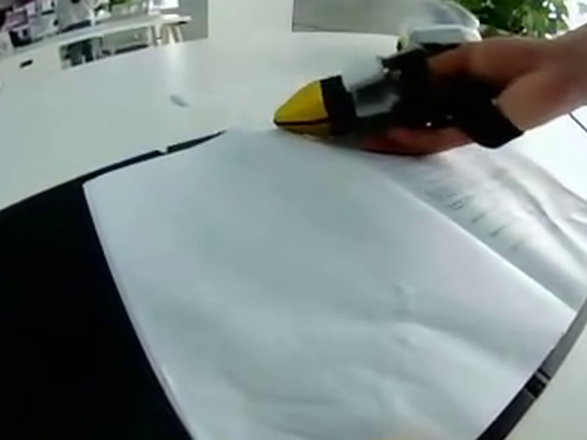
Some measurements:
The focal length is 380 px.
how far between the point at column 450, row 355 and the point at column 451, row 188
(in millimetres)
around 148 mm
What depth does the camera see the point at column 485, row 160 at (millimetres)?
around 311 mm
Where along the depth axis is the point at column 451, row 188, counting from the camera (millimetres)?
around 259 mm
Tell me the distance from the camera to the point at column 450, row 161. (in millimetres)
around 299 mm
